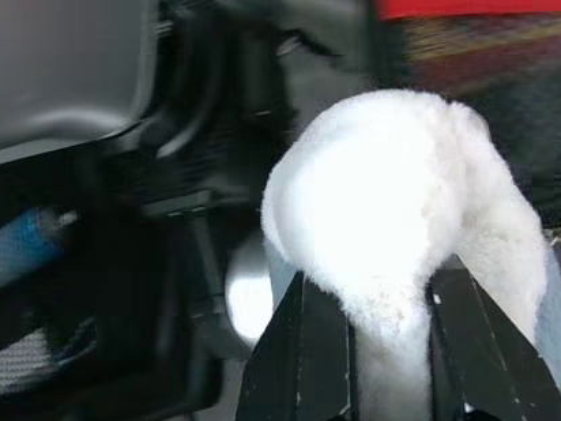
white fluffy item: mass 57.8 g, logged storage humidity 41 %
Query: What is the distance between the camera and the white fluffy tuft seen at column 403, row 215? No need to be exact.
Result: 8 cm
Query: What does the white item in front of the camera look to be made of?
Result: soft plush or fleece-like fabric
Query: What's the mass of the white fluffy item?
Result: 57.8 g
Query: Which has the larger distance to the camera, the spot at pixel column 251, row 376 or the spot at pixel column 508, row 202?
Result: the spot at pixel column 508, row 202
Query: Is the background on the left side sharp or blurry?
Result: blurry
Query: Estimate the camera's range to the spot at pixel column 298, row 346. No need to be exact.
Result: 7 cm
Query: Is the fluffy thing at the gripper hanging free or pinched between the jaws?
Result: pinched between the jaws
